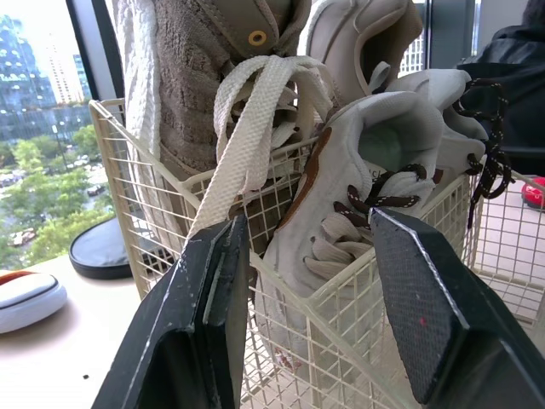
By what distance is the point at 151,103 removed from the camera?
0.166 meters

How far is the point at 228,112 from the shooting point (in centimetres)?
15.0

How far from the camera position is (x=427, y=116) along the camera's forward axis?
6.78 inches

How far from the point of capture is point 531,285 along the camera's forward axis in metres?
0.329

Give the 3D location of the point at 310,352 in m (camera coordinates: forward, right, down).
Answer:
(0.154, 0.016, 0.069)

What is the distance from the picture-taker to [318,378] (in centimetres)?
16.3

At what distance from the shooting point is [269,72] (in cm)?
15.5

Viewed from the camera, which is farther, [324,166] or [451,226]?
[451,226]

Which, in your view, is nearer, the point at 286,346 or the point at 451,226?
the point at 286,346

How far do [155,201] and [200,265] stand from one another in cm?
13.0

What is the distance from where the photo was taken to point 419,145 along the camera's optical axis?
179 mm

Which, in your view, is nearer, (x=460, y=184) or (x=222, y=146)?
(x=222, y=146)

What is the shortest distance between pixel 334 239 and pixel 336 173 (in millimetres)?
33

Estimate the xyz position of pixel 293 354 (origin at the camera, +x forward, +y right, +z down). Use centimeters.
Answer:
(16.3, 0.8, 7.4)

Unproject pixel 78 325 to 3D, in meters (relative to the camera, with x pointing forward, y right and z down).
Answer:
(0.346, -0.209, 0.129)

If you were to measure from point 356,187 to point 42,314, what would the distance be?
374mm

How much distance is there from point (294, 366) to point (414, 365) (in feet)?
0.389

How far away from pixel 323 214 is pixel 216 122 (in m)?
0.067

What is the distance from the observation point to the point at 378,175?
0.558 ft

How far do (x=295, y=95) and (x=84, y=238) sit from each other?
1.526ft

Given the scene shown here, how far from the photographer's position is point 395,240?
84mm
